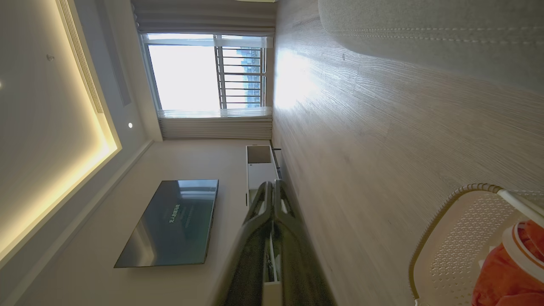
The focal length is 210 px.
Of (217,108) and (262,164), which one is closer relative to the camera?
(262,164)

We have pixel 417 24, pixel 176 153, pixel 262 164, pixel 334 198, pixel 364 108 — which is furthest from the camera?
pixel 176 153

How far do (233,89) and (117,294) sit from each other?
9.901ft

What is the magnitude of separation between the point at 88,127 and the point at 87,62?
800 millimetres

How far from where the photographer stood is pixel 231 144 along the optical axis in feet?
11.658

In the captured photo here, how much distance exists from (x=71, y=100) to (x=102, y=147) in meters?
0.737

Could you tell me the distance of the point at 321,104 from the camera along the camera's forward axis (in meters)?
1.338

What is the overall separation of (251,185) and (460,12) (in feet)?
6.570

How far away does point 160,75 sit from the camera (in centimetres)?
334.4

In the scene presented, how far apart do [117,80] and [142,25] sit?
0.841 meters

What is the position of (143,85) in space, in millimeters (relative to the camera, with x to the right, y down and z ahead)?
(-1957, -1031, 3178)

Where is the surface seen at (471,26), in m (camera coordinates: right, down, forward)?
(0.111, -0.071, 0.111)

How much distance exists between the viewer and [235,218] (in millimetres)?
2133

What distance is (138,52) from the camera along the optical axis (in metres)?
2.965

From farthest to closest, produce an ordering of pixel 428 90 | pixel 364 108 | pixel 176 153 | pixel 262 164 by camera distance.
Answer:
pixel 176 153
pixel 262 164
pixel 364 108
pixel 428 90

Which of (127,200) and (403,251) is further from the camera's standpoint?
(127,200)

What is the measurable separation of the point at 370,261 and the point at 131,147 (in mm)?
3588

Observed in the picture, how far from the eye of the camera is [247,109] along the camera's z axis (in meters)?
3.709

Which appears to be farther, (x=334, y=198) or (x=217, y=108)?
(x=217, y=108)

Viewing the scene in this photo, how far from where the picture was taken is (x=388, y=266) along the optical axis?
74.3 centimetres

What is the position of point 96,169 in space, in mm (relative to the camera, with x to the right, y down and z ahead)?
(-2182, 205, 2576)

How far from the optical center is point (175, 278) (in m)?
1.597

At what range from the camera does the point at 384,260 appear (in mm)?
761
